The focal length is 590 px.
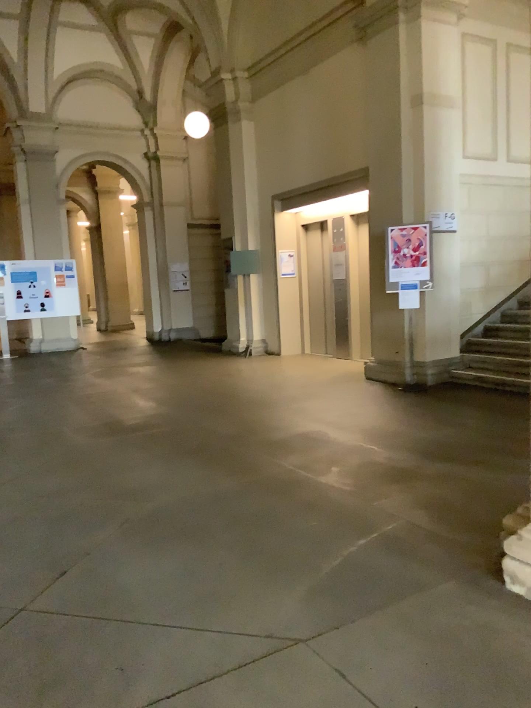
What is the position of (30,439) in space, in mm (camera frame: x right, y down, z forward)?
(-1954, 781, 4906)

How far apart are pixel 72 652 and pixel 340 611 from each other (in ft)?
3.21

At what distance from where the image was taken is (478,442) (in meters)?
4.22

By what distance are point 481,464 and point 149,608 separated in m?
2.36

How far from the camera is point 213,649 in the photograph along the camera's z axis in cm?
204

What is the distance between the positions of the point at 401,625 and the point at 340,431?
2.64 metres

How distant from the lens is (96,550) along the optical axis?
9.29 feet

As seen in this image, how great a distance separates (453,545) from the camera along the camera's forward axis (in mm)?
2705

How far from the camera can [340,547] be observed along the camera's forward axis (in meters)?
2.75

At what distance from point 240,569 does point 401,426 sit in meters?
2.54

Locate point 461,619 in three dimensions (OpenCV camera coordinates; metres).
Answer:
(0.72, 0.99, 2.13)

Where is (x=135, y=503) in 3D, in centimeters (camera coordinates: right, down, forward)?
(-75, 92, 342)

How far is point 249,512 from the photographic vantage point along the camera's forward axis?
10.6 ft

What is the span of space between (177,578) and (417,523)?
1237 millimetres

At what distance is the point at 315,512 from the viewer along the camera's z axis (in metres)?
3.19

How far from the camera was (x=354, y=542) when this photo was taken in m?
2.80

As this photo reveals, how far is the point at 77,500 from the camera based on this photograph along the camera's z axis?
3.51 metres
